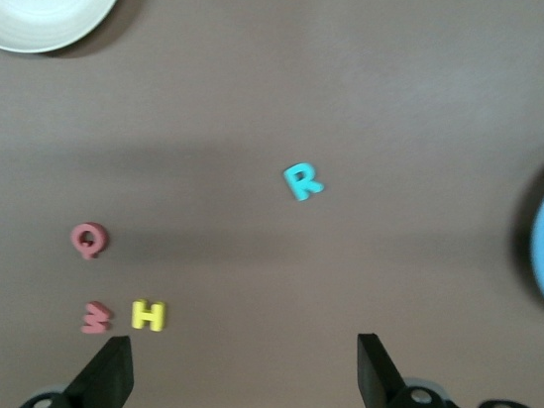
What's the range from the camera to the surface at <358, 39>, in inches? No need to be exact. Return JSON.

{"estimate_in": 14}

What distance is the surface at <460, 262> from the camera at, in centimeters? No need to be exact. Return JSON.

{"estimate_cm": 38}

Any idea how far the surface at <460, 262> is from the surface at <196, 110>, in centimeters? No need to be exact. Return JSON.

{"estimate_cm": 30}

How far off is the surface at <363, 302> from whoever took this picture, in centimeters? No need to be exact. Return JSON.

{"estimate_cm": 40}

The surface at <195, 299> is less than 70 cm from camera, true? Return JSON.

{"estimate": true}

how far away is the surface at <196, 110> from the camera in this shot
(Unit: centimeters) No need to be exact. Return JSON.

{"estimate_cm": 37}

